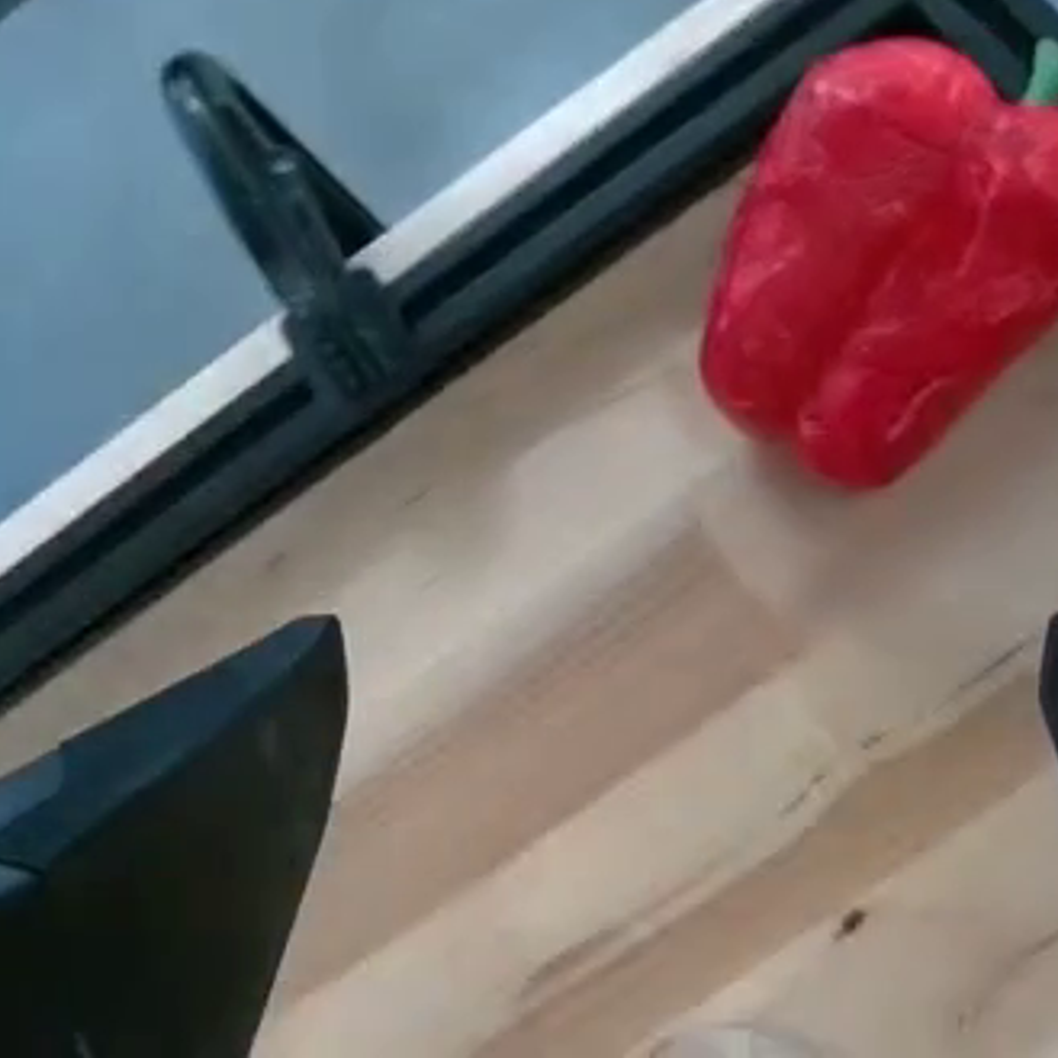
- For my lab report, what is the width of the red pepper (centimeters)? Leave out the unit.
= 7.4
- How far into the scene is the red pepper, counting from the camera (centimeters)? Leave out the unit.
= 17.5
